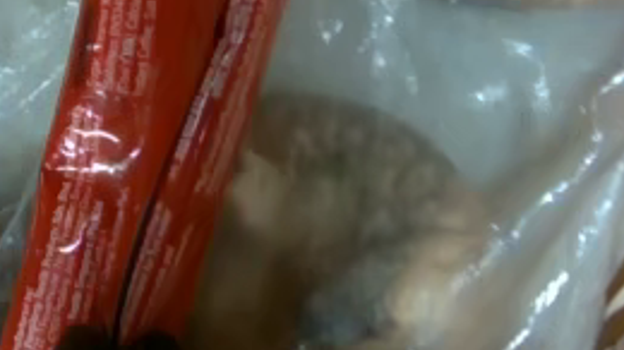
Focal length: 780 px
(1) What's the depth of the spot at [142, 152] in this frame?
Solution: Approximately 9.2 cm.
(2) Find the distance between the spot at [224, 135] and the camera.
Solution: Approximately 9.6 cm.
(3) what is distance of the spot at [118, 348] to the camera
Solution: Approximately 9.3 cm.
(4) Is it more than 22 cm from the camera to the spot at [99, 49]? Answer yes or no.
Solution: No.
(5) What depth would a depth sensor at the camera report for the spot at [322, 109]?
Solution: Approximately 11.2 cm.
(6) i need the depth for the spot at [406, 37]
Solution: Approximately 11.2 cm.
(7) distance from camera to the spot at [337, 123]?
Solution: Approximately 11.2 cm.
